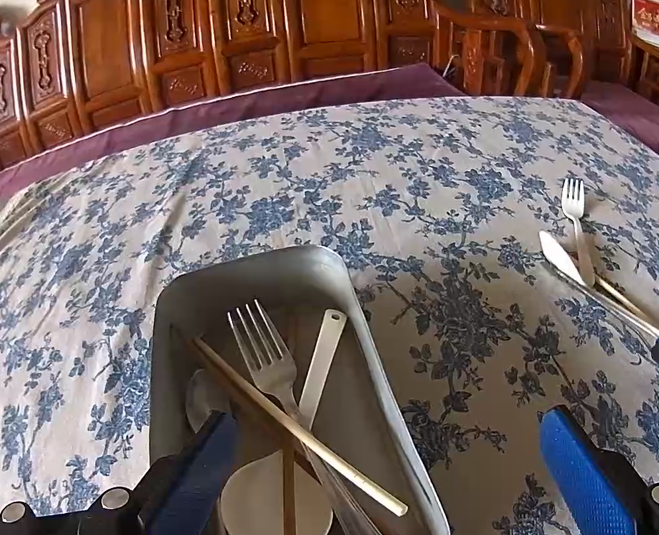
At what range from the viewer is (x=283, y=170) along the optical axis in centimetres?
47.0

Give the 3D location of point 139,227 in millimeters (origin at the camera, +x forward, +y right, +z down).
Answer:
(416, -211, -46)

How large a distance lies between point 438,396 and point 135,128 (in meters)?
1.12

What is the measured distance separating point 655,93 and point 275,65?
133.9 cm

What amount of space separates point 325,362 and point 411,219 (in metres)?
0.19

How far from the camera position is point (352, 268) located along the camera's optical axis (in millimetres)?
328

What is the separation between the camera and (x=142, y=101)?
1130 millimetres

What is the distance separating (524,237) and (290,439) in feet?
0.89

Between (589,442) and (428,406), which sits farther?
(428,406)

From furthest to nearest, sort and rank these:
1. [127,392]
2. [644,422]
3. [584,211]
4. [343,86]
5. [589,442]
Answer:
[343,86], [584,211], [127,392], [644,422], [589,442]

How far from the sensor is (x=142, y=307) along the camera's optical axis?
322mm

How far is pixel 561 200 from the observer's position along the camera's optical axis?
37.4cm

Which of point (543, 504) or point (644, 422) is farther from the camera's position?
point (644, 422)

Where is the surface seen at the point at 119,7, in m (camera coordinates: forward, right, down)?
(0.973, -0.698, -0.824)

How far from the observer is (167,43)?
105.6 cm

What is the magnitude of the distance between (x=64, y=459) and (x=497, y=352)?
315 mm

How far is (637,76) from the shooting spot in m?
1.12

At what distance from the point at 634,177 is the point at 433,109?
1.043 feet

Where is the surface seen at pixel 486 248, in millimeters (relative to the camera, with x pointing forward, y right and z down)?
(333, 135, -18)

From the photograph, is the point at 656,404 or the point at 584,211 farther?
the point at 584,211

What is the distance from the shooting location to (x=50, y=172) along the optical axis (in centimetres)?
93.0

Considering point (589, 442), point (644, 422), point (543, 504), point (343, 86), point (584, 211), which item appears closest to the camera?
point (589, 442)

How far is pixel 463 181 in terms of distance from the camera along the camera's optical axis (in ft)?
1.37
